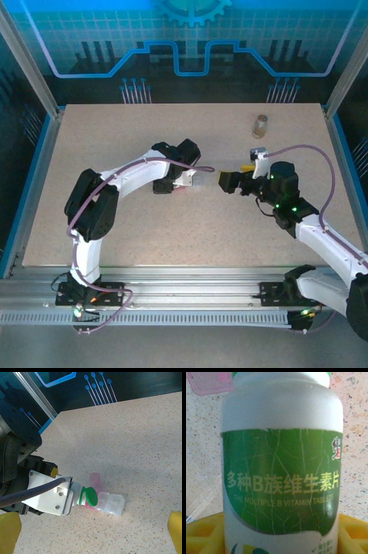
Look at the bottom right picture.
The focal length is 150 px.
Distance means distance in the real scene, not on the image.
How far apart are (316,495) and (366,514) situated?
0.491ft

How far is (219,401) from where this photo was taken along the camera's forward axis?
146 mm

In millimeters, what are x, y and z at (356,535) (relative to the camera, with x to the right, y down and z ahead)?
(38, 34, 68)

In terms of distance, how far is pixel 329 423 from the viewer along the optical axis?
0.163 feet

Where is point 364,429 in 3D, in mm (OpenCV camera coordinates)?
(65, -25, 108)

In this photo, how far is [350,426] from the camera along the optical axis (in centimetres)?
11.0

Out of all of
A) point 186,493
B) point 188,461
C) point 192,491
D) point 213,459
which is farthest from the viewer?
point 186,493

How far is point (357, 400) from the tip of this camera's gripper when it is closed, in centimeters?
9.3

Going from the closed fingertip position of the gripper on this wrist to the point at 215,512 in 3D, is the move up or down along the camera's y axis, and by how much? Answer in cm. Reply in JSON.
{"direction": "down", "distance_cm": 9.4}

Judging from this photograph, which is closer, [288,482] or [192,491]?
[288,482]

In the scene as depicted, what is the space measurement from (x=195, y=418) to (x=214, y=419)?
33 millimetres

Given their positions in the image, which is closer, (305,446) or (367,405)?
(305,446)

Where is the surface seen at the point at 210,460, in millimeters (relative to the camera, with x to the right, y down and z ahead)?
(-101, -4, 224)

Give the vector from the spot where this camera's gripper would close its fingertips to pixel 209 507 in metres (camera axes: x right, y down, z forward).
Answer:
(-0.172, 0.079, 0.279)

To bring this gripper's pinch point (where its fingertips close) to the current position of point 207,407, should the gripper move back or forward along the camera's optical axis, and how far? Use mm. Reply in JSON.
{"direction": "forward", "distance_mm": 65}

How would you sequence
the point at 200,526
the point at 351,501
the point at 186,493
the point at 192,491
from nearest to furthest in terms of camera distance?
1. the point at 200,526
2. the point at 351,501
3. the point at 192,491
4. the point at 186,493

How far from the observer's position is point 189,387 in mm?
151

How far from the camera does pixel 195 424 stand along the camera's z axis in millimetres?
184

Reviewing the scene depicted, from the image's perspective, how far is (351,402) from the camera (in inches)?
3.95

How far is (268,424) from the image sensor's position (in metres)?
0.045

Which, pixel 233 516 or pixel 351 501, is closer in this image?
pixel 233 516

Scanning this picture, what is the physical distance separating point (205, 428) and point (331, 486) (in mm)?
176

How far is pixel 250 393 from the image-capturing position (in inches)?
1.83

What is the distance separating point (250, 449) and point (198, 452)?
208mm

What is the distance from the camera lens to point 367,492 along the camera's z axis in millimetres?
143

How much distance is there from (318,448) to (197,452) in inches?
8.75

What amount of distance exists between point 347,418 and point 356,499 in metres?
0.091
